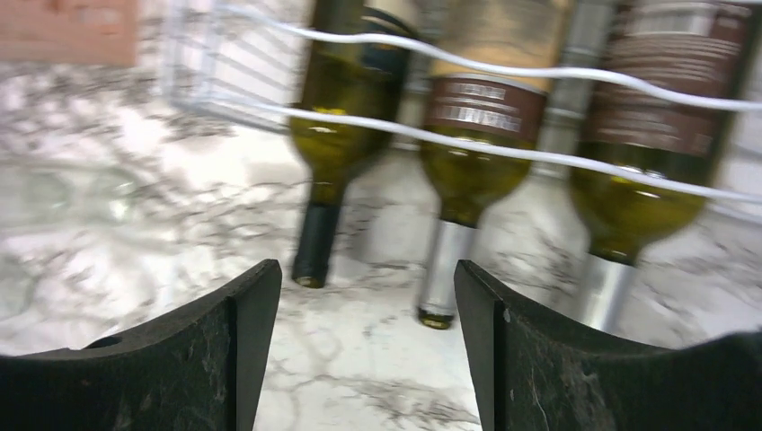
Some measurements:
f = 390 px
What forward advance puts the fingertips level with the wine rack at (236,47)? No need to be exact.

24 cm

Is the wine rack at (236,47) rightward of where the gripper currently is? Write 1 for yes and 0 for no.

0

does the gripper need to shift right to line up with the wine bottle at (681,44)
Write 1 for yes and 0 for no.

1

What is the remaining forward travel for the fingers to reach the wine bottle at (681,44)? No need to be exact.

10 cm

